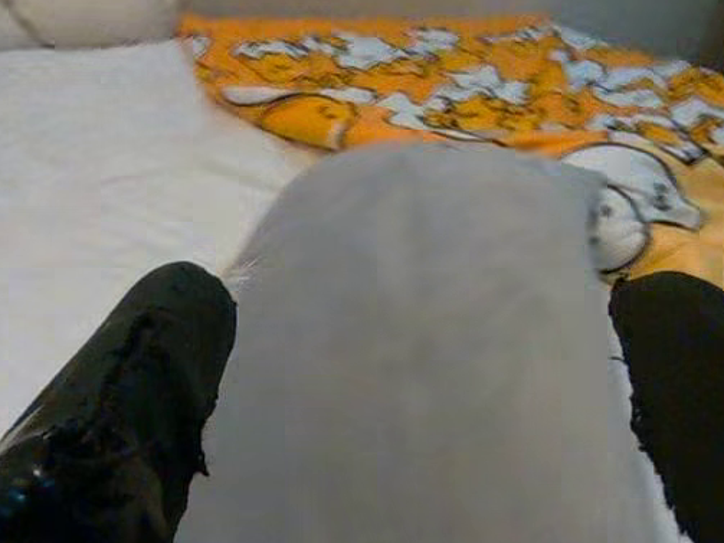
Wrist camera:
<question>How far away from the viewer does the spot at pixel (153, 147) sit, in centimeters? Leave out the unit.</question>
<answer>71.1</answer>
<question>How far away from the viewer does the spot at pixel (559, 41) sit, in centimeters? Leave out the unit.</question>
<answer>117.5</answer>
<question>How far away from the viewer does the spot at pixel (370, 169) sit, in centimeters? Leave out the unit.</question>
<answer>37.6</answer>
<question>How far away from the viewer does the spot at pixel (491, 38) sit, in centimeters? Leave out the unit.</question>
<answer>118.0</answer>
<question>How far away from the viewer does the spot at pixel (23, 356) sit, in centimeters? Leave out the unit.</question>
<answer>42.2</answer>
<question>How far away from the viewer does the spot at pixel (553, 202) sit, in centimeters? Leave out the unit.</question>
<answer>36.9</answer>
